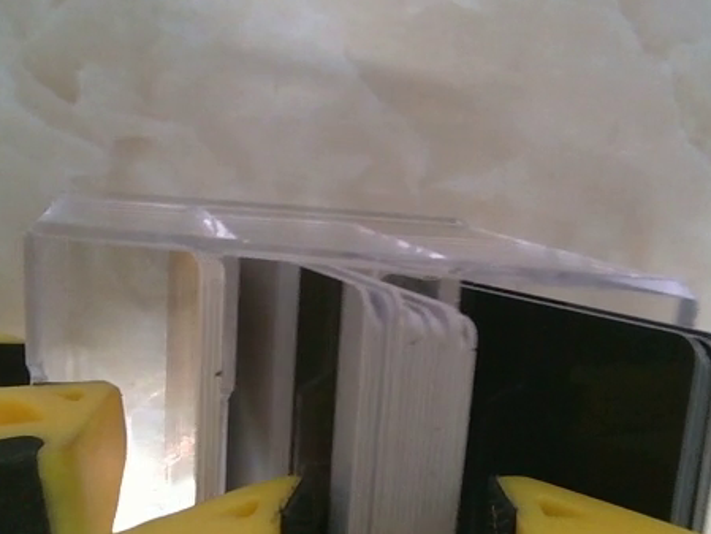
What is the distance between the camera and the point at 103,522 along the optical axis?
10.0 centimetres

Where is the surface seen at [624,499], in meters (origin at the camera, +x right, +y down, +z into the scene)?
(0.040, 0.034, 0.088)

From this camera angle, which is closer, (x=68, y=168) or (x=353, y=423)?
(x=353, y=423)

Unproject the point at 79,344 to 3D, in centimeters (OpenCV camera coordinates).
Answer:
(-6.5, 1.8, 15.0)

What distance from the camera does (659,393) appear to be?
3.36 inches

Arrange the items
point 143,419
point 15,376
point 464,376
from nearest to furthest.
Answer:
point 464,376 < point 15,376 < point 143,419

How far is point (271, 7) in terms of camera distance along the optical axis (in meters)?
0.14

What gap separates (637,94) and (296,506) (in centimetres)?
11.7

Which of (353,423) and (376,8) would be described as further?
(376,8)

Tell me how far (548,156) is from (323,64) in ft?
0.18

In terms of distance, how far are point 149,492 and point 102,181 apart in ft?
0.25

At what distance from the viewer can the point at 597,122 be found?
0.14 metres

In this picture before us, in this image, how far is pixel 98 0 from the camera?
0.456 feet

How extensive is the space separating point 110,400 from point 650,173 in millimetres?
126

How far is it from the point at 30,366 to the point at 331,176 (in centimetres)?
7.6

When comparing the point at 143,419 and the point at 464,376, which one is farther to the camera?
the point at 143,419

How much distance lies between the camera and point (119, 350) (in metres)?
0.15

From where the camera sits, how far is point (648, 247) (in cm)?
14.6

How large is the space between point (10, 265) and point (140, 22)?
2.47 inches

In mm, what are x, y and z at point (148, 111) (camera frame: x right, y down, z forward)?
(-46, -35, 142)

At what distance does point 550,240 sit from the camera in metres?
0.15

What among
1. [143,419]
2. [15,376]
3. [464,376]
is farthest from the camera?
[143,419]

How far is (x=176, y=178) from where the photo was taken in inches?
5.69
